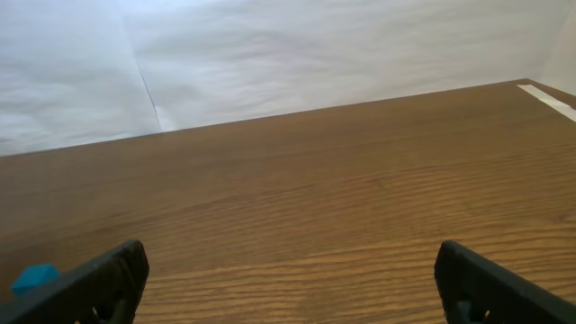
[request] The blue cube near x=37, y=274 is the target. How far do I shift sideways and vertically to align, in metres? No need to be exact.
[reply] Left by 0.26 metres, then down by 0.17 metres.
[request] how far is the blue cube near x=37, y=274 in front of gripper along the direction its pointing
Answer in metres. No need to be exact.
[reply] 0.14 metres.
